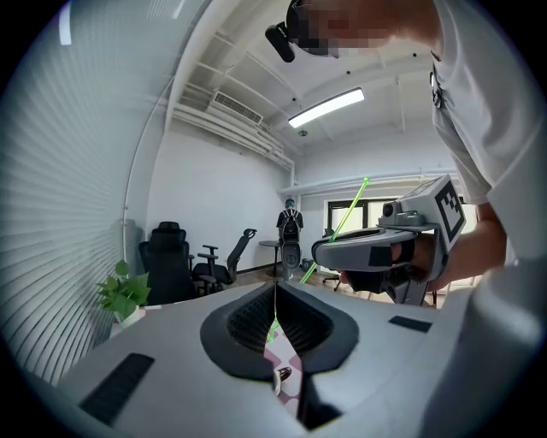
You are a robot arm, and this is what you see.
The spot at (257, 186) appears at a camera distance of 2.9 meters.
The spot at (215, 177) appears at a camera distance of 2.2 meters.
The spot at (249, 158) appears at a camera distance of 2.7 meters.
